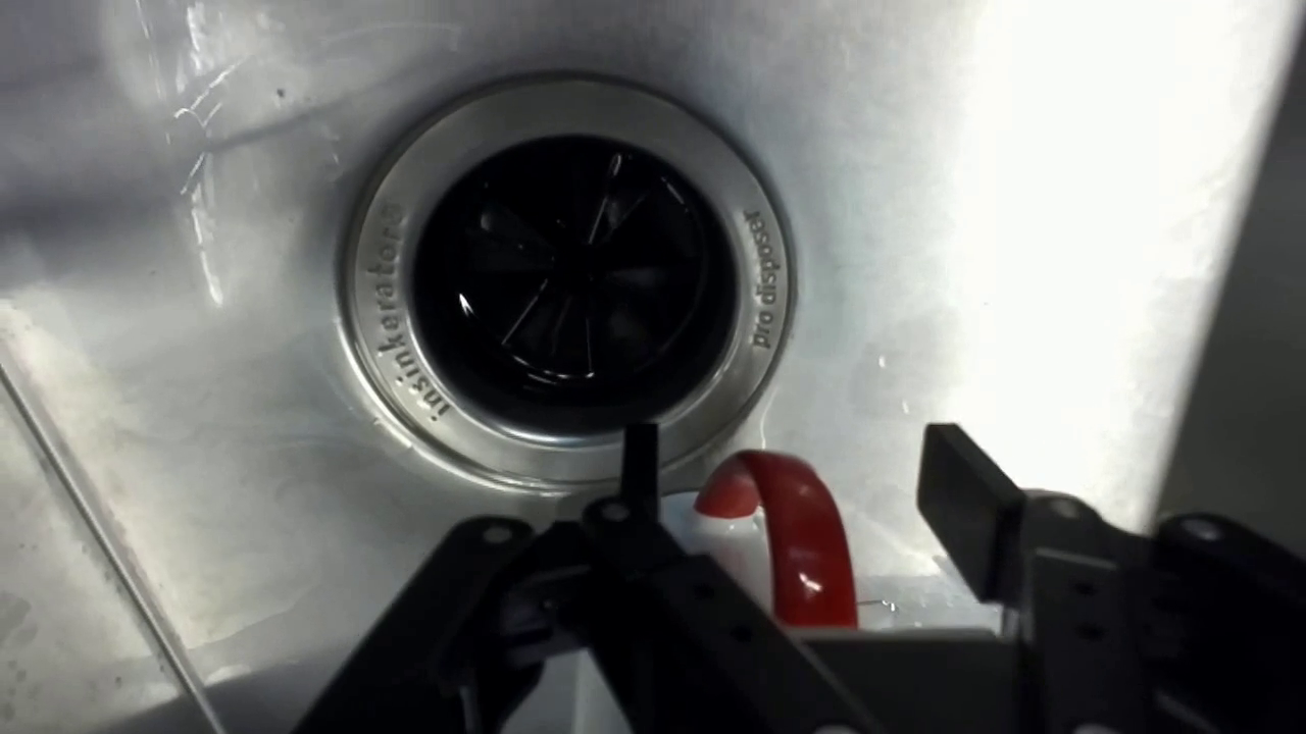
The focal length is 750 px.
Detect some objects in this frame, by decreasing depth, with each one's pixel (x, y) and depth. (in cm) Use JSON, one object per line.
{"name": "black sink drain", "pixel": [570, 283], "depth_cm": 21.7}
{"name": "metal sink", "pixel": [1013, 223], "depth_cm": 19.7}

